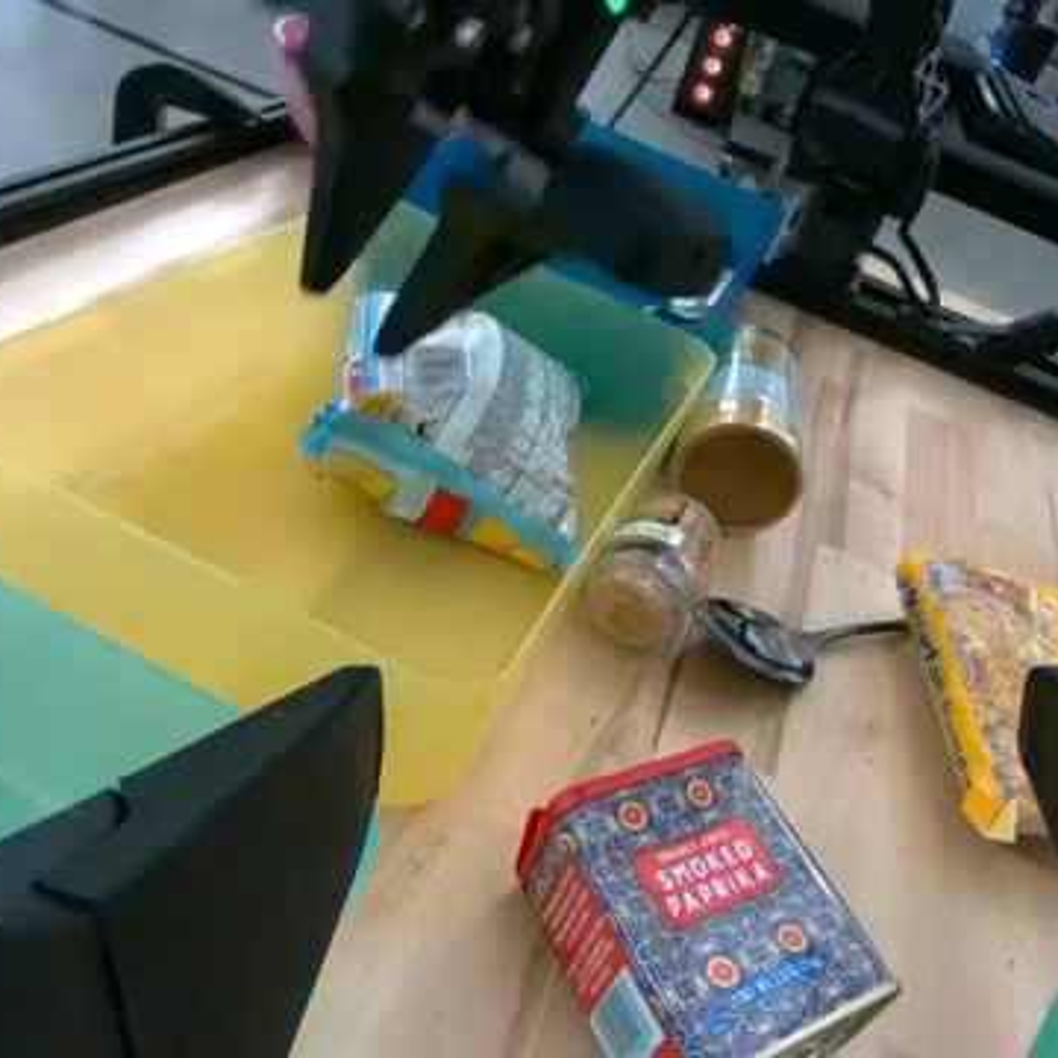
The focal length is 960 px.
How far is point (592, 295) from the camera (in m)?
0.440
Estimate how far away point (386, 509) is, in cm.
36.3
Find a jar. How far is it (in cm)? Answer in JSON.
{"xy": [650, 574], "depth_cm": 34.4}
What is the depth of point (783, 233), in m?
0.685
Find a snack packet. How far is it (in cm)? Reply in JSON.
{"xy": [448, 424], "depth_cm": 34.7}
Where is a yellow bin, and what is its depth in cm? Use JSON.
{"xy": [107, 430], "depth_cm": 34.9}
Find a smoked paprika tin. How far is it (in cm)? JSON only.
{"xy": [721, 965], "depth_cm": 22.6}
